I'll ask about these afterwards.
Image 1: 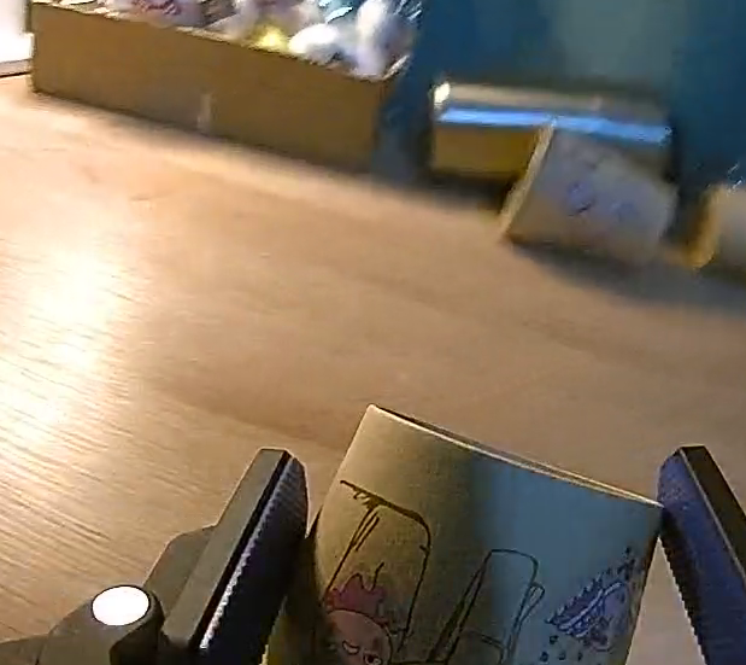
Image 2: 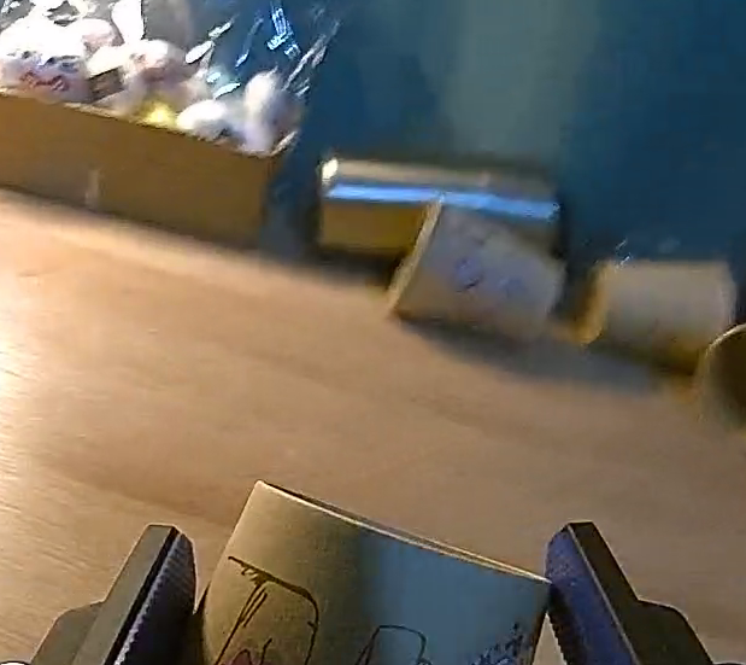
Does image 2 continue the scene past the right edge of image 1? Yes
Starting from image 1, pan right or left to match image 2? Right
